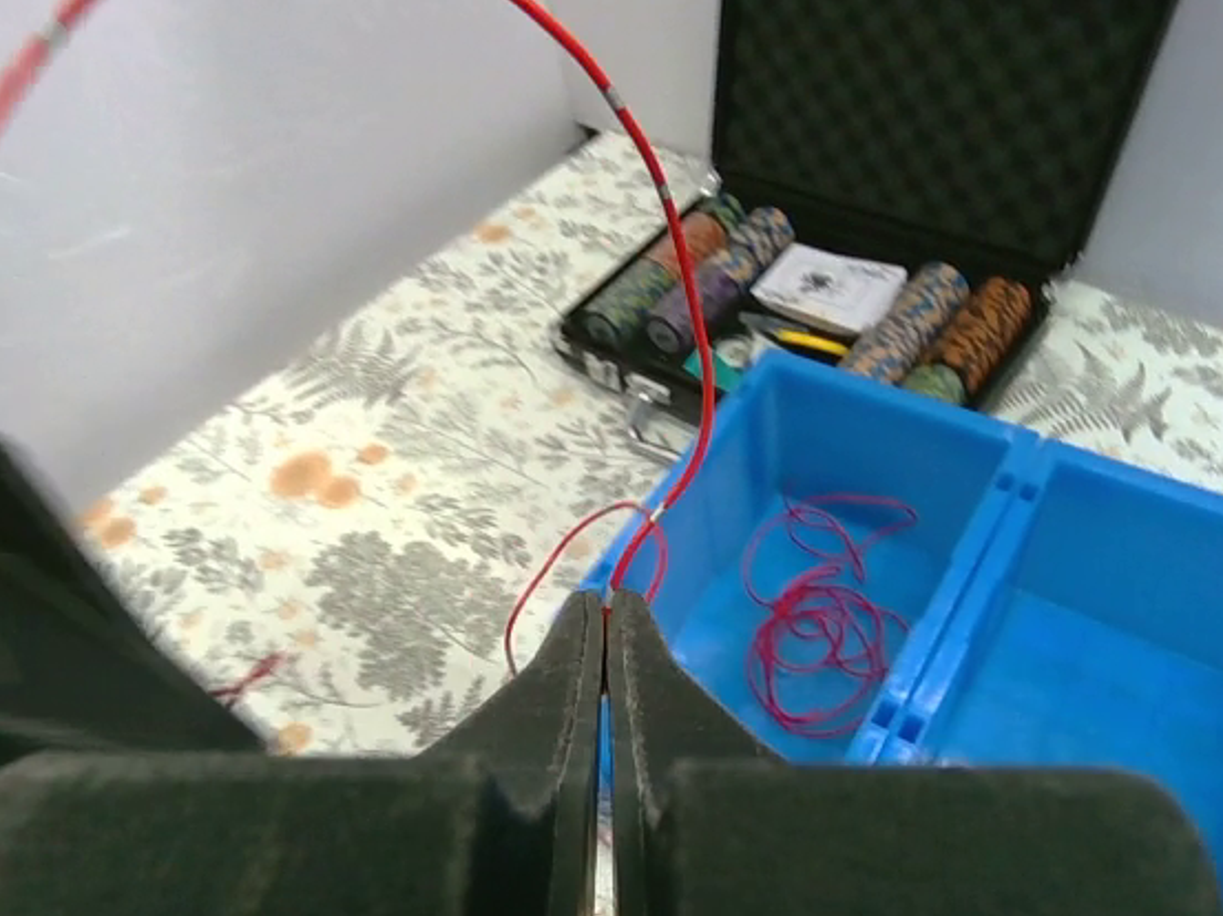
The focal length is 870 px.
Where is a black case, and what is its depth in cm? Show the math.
Position in the image: (927, 109)
Opposite edges: (722, 183), (1106, 183)
Apparent size = 1106 - 722 = 384 px
True size ≈ 28.5 cm
Distance = focal length × true size / apparent size = 870 × 28.5 / 384 = 64.6 cm
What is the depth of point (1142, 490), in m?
0.39
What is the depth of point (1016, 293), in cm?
58.2
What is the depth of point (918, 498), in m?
0.48
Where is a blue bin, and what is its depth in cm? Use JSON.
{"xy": [1133, 629], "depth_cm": 45.8}
